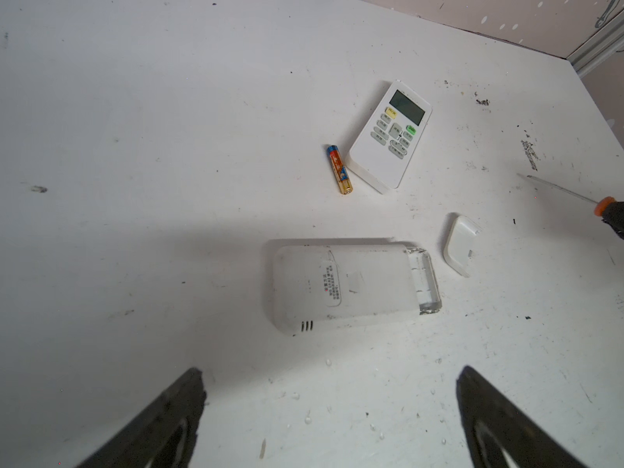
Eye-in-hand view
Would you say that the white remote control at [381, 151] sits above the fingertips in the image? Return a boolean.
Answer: True.
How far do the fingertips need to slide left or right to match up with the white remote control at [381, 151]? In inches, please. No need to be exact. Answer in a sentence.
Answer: Compared with the fingertips, the white remote control at [381, 151] sits off to the side by 2 inches to the right.
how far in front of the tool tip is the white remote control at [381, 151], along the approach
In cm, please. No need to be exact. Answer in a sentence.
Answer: Moving straight along its axis, the tool tip reaches the level of the white remote control at [381, 151] after 18 centimetres.
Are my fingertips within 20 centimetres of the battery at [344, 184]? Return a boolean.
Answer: true
